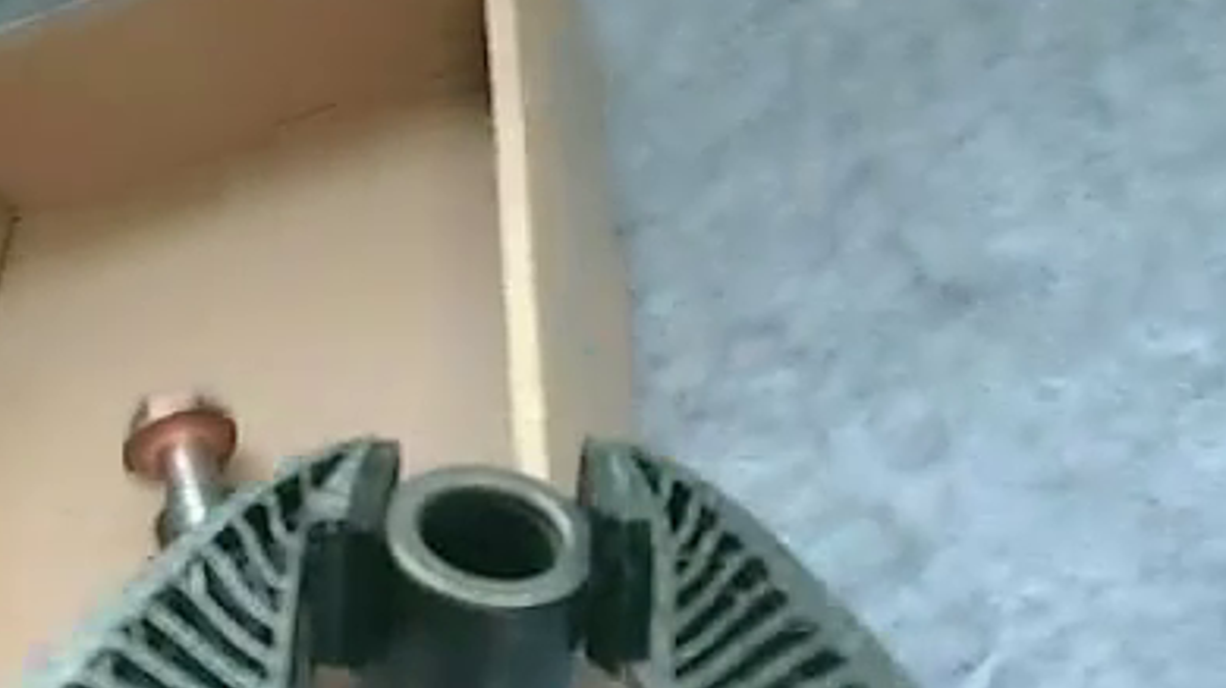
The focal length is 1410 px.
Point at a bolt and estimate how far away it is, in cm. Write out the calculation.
Position in the image: (180, 447)
Opposite edges: (127, 471), (224, 471)
Apparent size = 224 − 127 = 97 px
Actual size ≈ 1.8 cm
Distance from the camera = focal length × actual size / apparent size = 1410 × 1.8 / 97 = 26.2 cm
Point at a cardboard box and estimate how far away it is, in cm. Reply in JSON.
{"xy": [290, 174], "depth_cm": 31.4}
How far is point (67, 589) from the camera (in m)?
0.265
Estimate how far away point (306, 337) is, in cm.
28.2
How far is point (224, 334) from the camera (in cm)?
29.1
